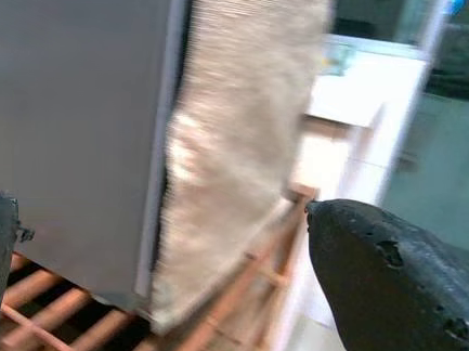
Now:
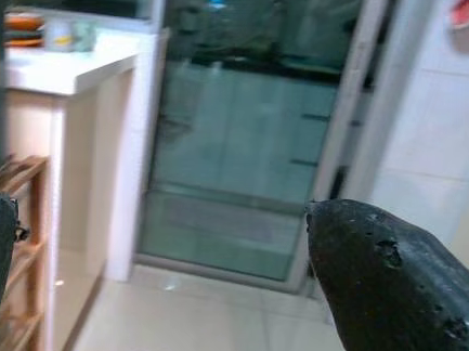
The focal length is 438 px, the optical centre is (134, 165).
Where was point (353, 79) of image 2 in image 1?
out of view
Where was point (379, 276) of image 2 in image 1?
on the gripper
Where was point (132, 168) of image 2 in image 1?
hidden
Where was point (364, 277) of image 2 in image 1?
on the gripper
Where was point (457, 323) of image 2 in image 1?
on the gripper
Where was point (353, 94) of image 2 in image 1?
out of view
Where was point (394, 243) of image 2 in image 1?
on the gripper
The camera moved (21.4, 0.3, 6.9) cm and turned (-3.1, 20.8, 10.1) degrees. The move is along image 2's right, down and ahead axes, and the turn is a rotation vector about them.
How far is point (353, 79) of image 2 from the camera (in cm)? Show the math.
In image 1: out of view, so can't triangulate
Estimated depth ≈ 116.0 cm
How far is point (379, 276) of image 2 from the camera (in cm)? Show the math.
In image 1: it moves with the camera, so can't triangulate
Estimated depth ≈ 7.4 cm
